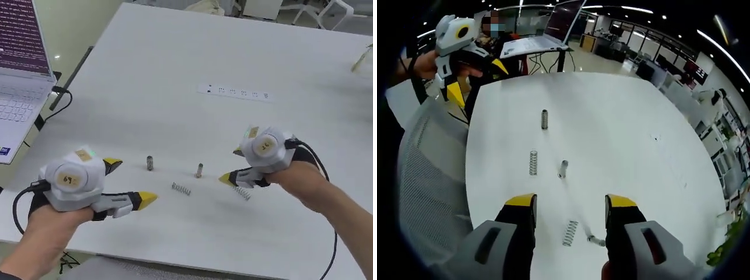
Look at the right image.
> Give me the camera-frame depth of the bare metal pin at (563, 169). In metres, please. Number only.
0.22
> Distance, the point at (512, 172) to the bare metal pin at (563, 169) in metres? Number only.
0.11
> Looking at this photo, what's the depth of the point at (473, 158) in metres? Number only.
0.23
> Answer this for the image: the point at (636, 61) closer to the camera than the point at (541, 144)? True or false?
False.
